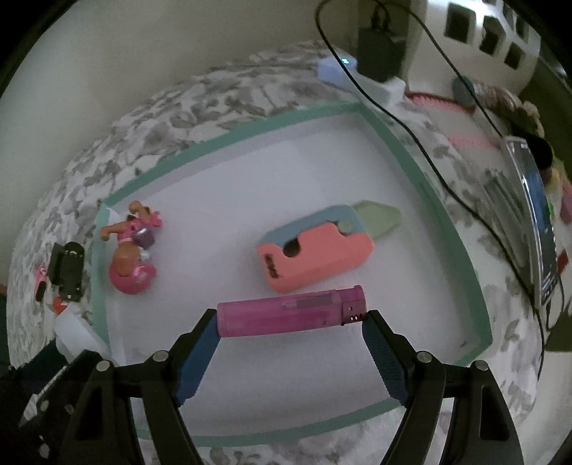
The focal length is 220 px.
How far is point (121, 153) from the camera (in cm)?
24.6
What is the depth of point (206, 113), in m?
0.24
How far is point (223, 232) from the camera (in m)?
0.17
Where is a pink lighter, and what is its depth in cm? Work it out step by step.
Location: (286, 313)
Opposite edges: (289, 295), (293, 331)
Span in the image = √((293 − 289)² + (331 − 295)²) = 36 px
Real span ≈ 1.9 cm
Depth = focal length × real span ÷ span in the image = 220 × 1.9 ÷ 36 = 11.6 cm
